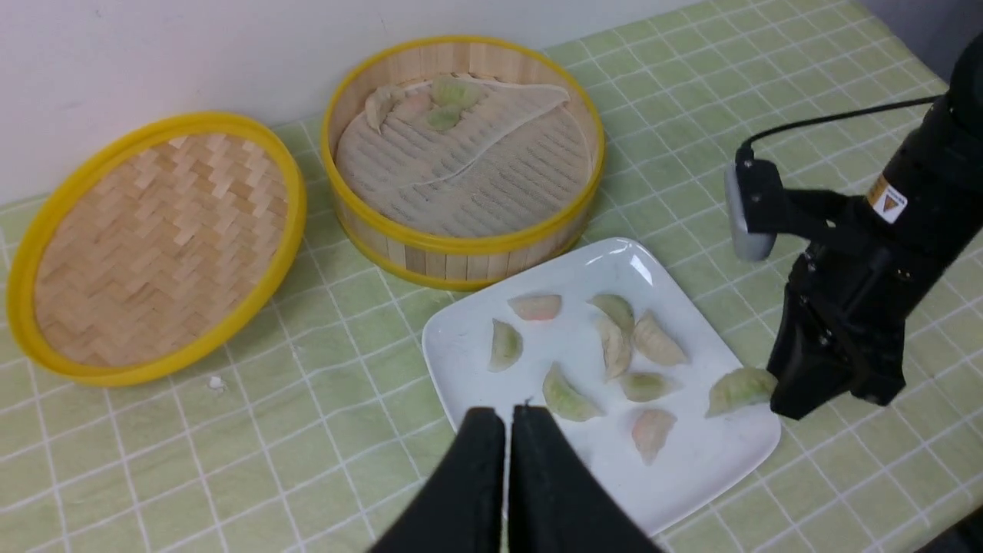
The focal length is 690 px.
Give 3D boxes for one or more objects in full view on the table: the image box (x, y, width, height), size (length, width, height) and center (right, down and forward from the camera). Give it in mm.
- round bamboo steamer: [320, 36, 285, 254], [265, 256, 66], [-27, -112, 663] mm
- woven bamboo steamer lid: [8, 112, 298, 274], [253, 248, 83], [-276, -30, 583] mm

